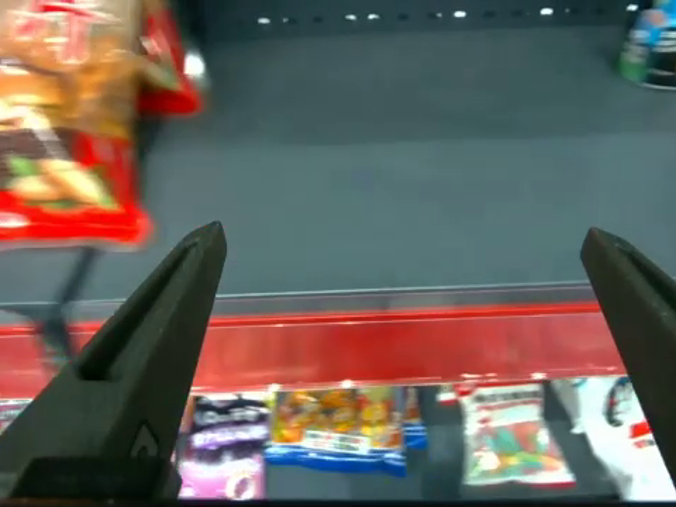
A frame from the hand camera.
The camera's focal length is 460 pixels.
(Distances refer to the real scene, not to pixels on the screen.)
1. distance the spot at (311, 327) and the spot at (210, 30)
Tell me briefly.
Somewhere around 12.1 inches.
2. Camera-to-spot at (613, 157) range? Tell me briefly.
Maybe 10.7 inches.
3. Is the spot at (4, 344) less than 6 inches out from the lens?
No
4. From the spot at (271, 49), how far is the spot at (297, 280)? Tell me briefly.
About 9.9 inches apart.
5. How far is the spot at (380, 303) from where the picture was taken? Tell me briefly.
Looks like 8.3 inches.
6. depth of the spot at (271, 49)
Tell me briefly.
The spot at (271, 49) sits about 15.4 inches away.
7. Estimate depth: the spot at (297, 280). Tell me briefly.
That's 8.7 inches.
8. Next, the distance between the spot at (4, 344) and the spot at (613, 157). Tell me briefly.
About 13.5 inches, straight-line.
